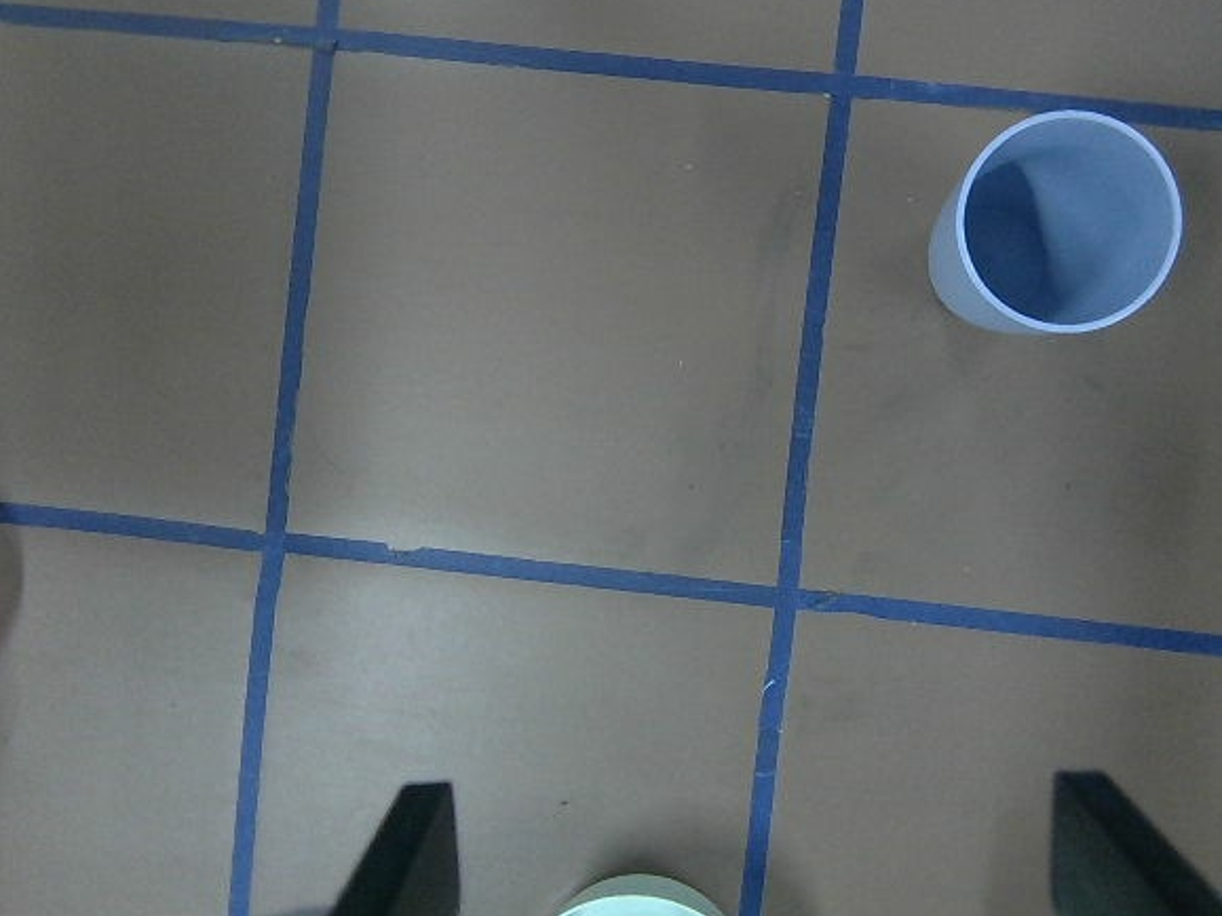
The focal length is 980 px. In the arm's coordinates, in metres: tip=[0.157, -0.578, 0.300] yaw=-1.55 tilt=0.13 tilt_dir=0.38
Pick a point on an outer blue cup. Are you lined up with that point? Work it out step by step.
Outer blue cup: pixel (1058, 235)
Spot straight below the gripper: (734, 586)
Gap right in the image ≈ 0.145 m
Gap up in the image ≈ 0.156 m
Image right, in the arm's axes = (cos(yaw), sin(yaw)) = (cos(-1.55), sin(-1.55)) = (0.021, -1.000)
Image up, in the arm's axes = (-sin(yaw), cos(yaw)) = (1.000, 0.021)
Move = gap right · image right + gap up · image up = 0.145 · (0.021, -1.000) + 0.156 · (1.000, 0.021) = (0.159, -0.142) m
Target = tip + move = (0.157, -0.578) + (0.159, -0.142) = (0.316, -0.720) m
Length of the move = √(0.159² + (-0.142)²) = 0.213 m
Lined up (within 0.02 m)? 0.213 ≥ 0.02, so no
